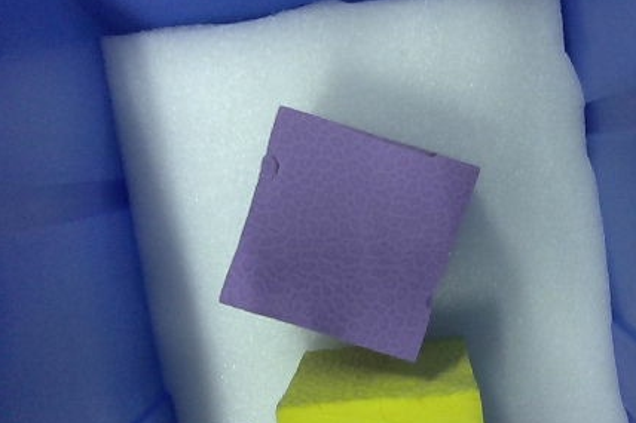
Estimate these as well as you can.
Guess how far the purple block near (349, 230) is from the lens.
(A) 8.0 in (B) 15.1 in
A
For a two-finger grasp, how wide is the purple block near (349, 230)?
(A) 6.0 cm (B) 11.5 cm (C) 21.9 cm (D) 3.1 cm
A
